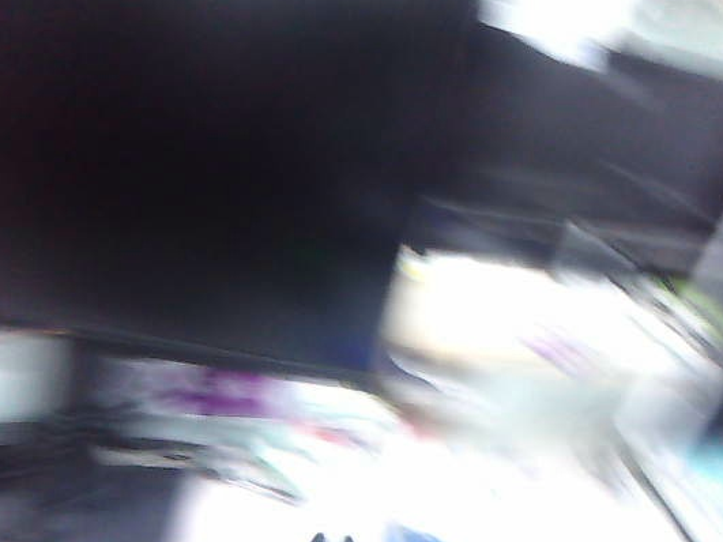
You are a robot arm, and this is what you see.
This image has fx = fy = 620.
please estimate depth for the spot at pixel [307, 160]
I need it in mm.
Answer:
roughly 406 millimeters
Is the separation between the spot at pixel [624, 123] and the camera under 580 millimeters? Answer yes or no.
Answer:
no
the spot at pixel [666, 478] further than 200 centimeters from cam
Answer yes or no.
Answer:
no
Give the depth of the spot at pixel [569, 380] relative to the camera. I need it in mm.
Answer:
roughly 768 millimeters
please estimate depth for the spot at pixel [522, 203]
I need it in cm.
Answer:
roughly 82.3 centimeters
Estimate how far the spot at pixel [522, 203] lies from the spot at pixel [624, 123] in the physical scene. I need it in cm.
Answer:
roughly 16.1 centimeters
